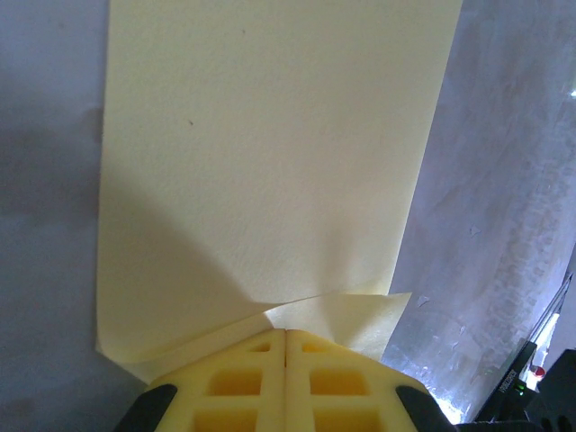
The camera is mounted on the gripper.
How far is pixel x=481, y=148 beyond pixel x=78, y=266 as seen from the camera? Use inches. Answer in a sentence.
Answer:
Relative to pixel x=78, y=266, pixel x=481, y=148 is further back by 4.1 inches.
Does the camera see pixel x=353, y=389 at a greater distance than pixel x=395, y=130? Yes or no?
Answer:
no
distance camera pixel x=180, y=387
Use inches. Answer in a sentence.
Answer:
The distance from the camera to pixel x=180, y=387 comes out to 2.5 inches.
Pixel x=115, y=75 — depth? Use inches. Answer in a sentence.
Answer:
From the lens, pixel x=115, y=75 is about 2.0 inches away.
